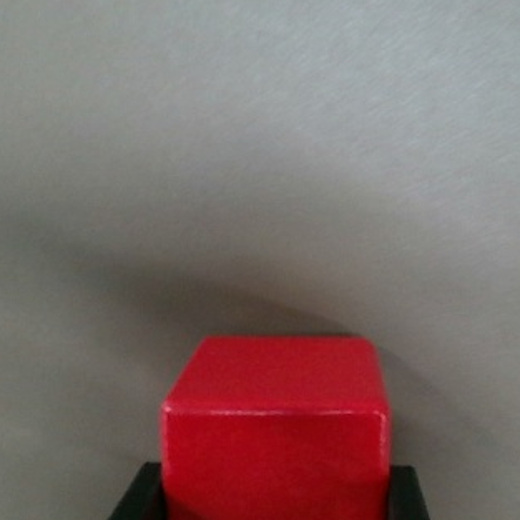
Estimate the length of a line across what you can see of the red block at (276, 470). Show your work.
True span ≈ 5.0 cm
Opposite edges: (163, 470), (387, 470)
Span in pixels = 387 - 163 = 224 px
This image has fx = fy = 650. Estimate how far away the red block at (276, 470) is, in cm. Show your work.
Depth = focal length * true span / span in pixels = 650 * 5.0 / 224 = 14.5 cm
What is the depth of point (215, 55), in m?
0.173
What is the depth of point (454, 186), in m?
0.179
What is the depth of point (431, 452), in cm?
19.2
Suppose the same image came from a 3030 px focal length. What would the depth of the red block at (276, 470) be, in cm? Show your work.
Depth = focal length * true span / span in pixels = 3030 * 5.0 / 224 = 67.6 cm
